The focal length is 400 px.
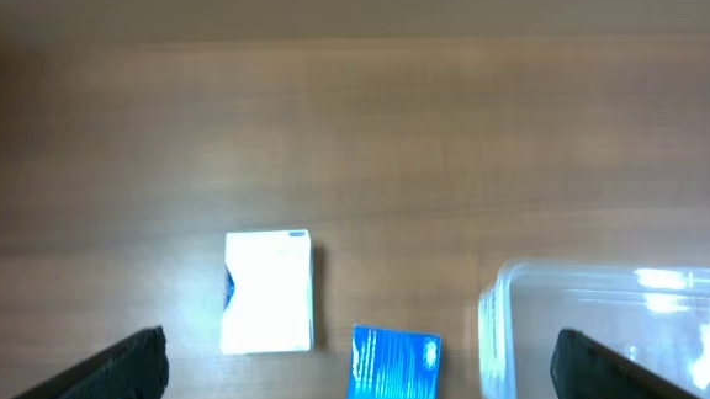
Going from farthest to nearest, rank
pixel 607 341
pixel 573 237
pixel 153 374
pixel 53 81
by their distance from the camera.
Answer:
pixel 53 81 → pixel 573 237 → pixel 607 341 → pixel 153 374

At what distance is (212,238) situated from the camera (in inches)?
17.05

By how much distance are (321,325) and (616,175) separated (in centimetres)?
37.5

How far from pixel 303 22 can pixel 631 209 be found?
1.453 feet

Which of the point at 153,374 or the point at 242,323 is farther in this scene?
the point at 242,323

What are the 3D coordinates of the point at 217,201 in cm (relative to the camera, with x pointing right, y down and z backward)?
(-15.3, 0.2, -44.8)

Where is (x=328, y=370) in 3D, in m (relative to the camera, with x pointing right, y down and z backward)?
(-0.026, 0.165, -0.384)

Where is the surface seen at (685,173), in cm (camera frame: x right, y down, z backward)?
(38.6, -3.1, -45.5)

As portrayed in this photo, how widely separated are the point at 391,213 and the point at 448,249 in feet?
0.236

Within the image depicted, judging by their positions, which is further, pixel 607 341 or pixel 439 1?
pixel 439 1

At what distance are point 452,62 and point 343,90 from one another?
147 mm

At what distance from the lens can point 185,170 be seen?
463 mm

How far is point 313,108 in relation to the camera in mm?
490

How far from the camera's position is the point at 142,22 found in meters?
0.498

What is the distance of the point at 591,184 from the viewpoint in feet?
1.479

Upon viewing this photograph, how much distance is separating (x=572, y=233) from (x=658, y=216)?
104 mm

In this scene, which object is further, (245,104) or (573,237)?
(245,104)

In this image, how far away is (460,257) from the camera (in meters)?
0.421

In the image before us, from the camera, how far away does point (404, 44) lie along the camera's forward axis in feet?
1.714

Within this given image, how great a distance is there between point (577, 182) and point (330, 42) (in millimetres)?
349

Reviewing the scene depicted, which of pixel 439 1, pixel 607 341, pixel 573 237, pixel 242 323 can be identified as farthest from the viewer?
pixel 439 1

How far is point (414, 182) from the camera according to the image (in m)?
0.453

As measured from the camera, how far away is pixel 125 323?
0.402m
